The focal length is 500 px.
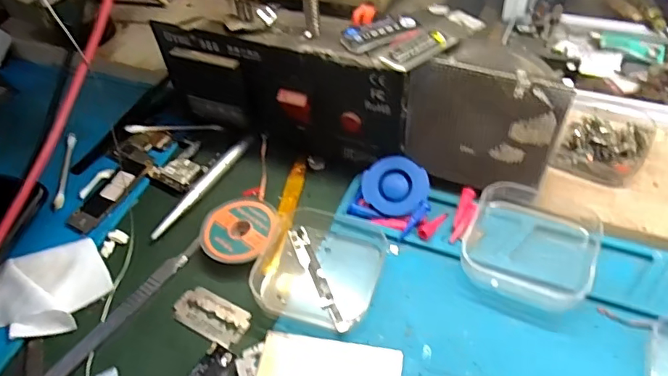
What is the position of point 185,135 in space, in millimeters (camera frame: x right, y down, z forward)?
(-104, -37, 356)

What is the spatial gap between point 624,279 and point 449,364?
10.2cm

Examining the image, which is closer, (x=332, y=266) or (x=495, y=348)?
(x=495, y=348)

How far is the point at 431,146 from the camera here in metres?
0.306

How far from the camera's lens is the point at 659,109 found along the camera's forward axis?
342 mm

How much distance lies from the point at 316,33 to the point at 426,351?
0.581 feet

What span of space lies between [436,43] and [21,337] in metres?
0.262

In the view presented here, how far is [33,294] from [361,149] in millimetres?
199

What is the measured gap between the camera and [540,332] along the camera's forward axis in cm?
24.4

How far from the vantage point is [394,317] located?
0.256 metres

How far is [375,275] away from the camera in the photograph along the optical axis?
0.272m

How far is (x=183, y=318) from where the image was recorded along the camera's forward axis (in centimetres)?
26.7

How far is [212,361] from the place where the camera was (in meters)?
0.249

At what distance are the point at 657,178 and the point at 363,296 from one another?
0.199 metres

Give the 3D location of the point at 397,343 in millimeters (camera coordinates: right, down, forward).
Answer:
(31, 76, 248)

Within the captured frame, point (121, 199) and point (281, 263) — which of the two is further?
point (121, 199)

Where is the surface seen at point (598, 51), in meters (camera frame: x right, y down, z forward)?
(0.205, -0.105, 0.389)

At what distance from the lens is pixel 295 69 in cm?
28.5

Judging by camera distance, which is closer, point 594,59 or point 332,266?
point 332,266

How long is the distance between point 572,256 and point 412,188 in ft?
0.304

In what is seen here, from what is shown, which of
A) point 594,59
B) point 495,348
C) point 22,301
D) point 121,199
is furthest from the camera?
point 594,59

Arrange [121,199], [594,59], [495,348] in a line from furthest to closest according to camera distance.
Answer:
[594,59] → [121,199] → [495,348]

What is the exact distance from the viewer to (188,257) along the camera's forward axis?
0.967ft
